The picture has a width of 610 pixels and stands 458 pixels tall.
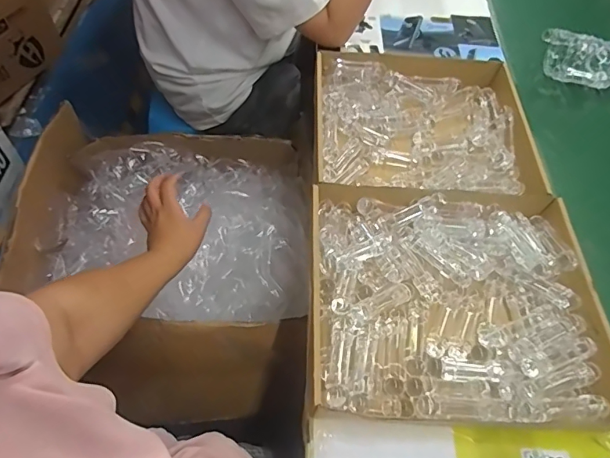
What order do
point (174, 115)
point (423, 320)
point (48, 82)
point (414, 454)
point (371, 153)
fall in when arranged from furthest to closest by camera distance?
1. point (48, 82)
2. point (174, 115)
3. point (371, 153)
4. point (423, 320)
5. point (414, 454)

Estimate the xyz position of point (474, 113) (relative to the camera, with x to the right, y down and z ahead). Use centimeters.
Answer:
(26.4, -18.0, 73.1)

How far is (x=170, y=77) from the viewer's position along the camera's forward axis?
0.90 m

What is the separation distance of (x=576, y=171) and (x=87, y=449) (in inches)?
38.60

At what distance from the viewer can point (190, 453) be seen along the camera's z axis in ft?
1.73

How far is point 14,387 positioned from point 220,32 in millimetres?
743

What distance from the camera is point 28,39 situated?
1470mm

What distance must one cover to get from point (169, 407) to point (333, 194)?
430mm

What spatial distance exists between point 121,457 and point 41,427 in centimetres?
5.5

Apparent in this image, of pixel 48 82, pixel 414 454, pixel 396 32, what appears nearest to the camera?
pixel 414 454

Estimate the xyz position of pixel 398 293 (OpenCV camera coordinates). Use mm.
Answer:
(109, 75, 543)

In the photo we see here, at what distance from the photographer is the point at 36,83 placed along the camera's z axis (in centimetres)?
165.5

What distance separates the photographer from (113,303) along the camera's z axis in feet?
1.47

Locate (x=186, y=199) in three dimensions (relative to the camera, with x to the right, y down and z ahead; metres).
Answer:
(-0.222, -0.055, 0.846)

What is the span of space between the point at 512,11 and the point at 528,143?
0.68m

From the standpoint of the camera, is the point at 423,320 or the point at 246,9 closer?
the point at 423,320

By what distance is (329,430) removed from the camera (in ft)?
1.60

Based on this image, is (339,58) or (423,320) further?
(339,58)

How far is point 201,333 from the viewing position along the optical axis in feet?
2.10

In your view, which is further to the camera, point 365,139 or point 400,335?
point 365,139

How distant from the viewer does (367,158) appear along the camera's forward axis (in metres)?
0.67

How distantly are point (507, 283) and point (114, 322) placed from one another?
452mm

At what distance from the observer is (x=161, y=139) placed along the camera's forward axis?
2.711 feet
